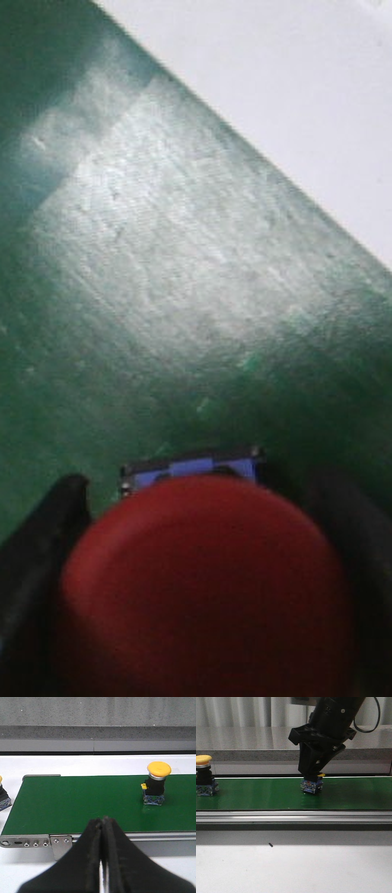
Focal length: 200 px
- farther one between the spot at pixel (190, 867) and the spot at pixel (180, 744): The spot at pixel (180, 744)
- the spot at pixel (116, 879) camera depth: 67 mm
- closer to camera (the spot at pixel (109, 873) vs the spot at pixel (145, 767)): The spot at pixel (109, 873)
